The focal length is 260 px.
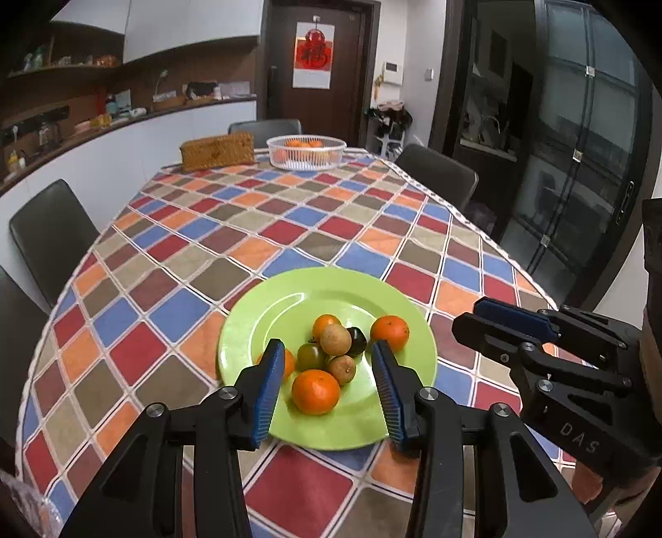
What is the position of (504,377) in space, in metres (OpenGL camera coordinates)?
(0.211, -0.114, -0.234)

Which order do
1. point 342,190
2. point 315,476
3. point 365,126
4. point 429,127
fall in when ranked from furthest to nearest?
1. point 365,126
2. point 429,127
3. point 342,190
4. point 315,476

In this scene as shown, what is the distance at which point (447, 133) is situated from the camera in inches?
60.42

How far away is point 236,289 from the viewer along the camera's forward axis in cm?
31.6

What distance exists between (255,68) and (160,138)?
35.15 inches

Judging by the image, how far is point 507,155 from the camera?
1.957 metres

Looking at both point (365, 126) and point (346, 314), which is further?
point (365, 126)

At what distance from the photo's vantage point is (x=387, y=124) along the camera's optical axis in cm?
171.4

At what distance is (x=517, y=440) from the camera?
0.052m

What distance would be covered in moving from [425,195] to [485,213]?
5.999ft

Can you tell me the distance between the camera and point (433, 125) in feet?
4.930

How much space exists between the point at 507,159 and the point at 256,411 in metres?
2.773

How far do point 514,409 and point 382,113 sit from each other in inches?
85.52

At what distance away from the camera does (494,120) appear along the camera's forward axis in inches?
77.81

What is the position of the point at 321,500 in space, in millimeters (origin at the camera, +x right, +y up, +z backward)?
(-5, -171, -144)

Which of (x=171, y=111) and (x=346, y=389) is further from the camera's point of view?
(x=171, y=111)

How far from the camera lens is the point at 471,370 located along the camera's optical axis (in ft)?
0.800

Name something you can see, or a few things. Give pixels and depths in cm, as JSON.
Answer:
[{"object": "green plate", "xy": [247, 330], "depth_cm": 25.0}, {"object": "piled fruit", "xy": [335, 339], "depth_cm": 21.7}]
